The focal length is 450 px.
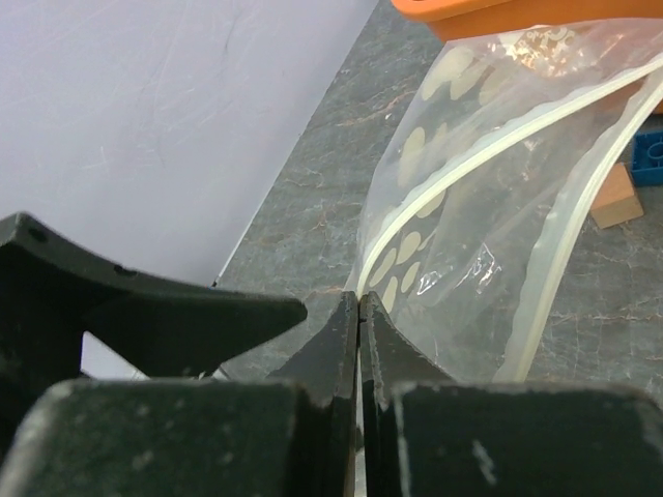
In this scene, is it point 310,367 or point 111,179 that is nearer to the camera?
point 310,367

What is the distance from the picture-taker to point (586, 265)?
1.013 ft

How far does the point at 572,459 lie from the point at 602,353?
0.982 feet

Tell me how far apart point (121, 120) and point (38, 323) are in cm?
55.1

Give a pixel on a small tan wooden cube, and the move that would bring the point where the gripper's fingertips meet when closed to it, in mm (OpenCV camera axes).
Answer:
(616, 195), offset (182, -53, 136)

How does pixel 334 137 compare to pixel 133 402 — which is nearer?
pixel 133 402

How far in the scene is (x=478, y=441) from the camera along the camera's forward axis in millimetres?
31

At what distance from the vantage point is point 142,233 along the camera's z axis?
0.694m

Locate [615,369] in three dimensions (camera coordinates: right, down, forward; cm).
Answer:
(17.9, 7.6, 26.7)

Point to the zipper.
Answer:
(508,135)

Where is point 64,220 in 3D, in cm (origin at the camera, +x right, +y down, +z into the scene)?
(-36.1, -3.9, 63.4)

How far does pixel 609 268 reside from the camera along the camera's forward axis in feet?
0.971

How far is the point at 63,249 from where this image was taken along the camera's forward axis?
0.174 metres

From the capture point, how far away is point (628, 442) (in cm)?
3.0

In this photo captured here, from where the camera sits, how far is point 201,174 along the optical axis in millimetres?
720

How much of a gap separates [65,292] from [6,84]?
0.536 m

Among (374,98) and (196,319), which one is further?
(374,98)

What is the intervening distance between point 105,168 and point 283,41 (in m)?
0.341

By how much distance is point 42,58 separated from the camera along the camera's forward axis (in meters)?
0.579
